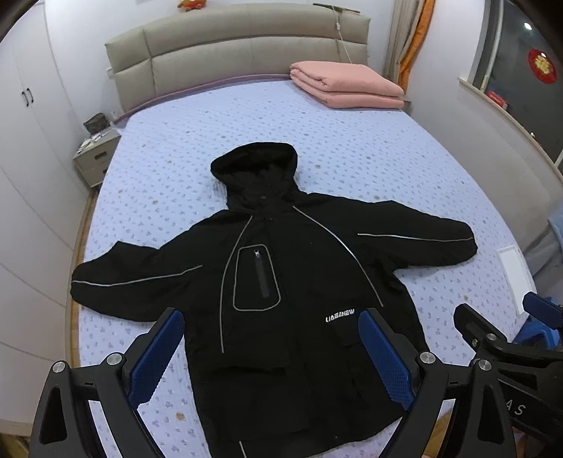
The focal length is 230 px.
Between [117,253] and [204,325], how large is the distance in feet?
0.918

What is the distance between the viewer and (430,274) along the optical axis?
52.2 centimetres

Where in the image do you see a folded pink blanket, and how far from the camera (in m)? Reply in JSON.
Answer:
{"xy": [346, 85], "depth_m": 1.000}

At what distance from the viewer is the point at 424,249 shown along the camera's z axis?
541 mm

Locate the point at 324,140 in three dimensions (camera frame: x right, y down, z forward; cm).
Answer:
(17.6, -35.9, 87.1)

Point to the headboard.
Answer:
(237, 48)

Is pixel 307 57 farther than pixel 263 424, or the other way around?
pixel 307 57

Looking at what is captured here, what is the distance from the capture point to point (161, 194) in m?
0.673

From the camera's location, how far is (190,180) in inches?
28.05

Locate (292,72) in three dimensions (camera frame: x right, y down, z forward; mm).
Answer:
(77, -1013, 1223)

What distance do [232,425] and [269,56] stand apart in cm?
173.5

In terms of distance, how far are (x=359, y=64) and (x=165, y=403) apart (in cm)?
197.0

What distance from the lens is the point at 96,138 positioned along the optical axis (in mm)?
1136

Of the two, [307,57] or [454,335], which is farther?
[307,57]

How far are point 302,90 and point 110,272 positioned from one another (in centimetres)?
134.7

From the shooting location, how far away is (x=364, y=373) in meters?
0.366

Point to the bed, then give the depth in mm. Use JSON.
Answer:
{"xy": [351, 149], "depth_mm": 848}

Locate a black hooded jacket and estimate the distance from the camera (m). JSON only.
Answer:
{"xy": [296, 289], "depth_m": 0.479}

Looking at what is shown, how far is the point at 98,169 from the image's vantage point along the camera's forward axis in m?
1.210

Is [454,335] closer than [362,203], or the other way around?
[454,335]

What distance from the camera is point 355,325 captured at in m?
0.426
